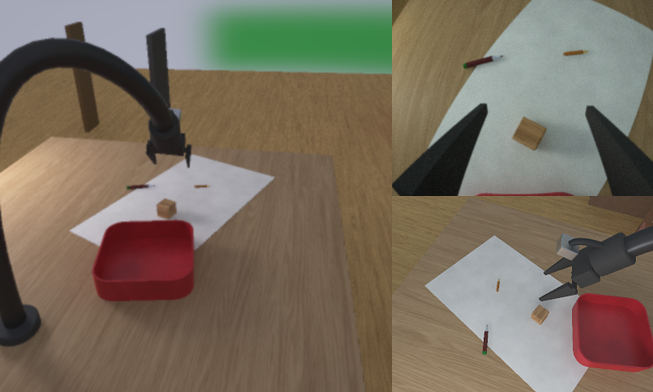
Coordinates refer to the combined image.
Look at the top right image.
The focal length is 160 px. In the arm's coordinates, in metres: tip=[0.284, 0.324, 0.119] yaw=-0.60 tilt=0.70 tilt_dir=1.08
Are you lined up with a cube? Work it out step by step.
Cube: pixel (529, 133)
Going straight down, the gripper lands at: (544, 126)
Offset right in the image ≈ -0.021 m
Offset up in the image ≈ -0.014 m
Image right, in the arm's axes = (cos(yaw), sin(yaw)) = (cos(-0.60), sin(-0.60)) = (0.825, -0.565)
Image up, in the arm's axes = (-sin(yaw), cos(yaw)) = (0.565, 0.825)
Move = offset right · image right + offset up · image up = -0.021 · (0.825, -0.565) + (-0.014) · (0.565, 0.825) = (-0.025, 0.000) m
New position = tip + move = (0.284, 0.324) + (-0.025, 0.000) = (0.259, 0.324) m
Length of the move = √((-0.025)² + 0.000²) = 0.025 m
Lined up (within 0.02 m)? 0.025 ≥ 0.02, so no
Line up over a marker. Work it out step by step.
Marker: pixel (481, 61)
Going straight down, the gripper lands at: (544, 126)
Offset right in the image ≈ -0.132 m
Offset up in the image ≈ 0.130 m
Image right, in the arm's axes = (cos(yaw), sin(yaw)) = (cos(-0.60), sin(-0.60)) = (0.825, -0.565)
Image up, in the arm's axes = (-sin(yaw), cos(yaw)) = (0.565, 0.825)
Move = offset right · image right + offset up · image up = -0.132 · (0.825, -0.565) + 0.130 · (0.565, 0.825) = (-0.035, 0.182) m
New position = tip + move = (0.284, 0.324) + (-0.035, 0.182) = (0.249, 0.506) m
Length of the move = √((-0.035)² + 0.182²) = 0.185 m
Lined up before moving (within 0.02 m)? 0.185 ≥ 0.02, so no
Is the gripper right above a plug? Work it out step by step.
Plug: pixel (575, 53)
Going straight down, the gripper lands at: (544, 126)
Offset right in the image ≈ 0.062 m
Offset up in the image ≈ 0.144 m
Image right, in the arm's axes = (cos(yaw), sin(yaw)) = (cos(-0.60), sin(-0.60)) = (0.825, -0.565)
Image up, in the arm's axes = (-sin(yaw), cos(yaw)) = (0.565, 0.825)
Move = offset right · image right + offset up · image up = 0.062 · (0.825, -0.565) + 0.144 · (0.565, 0.825) = (0.133, 0.084) m
New position = tip + move = (0.284, 0.324) + (0.133, 0.084) = (0.417, 0.408) m
Length of the move = √(0.133² + 0.084²) = 0.157 m
Lined up (within 0.02 m)? 0.157 ≥ 0.02, so no
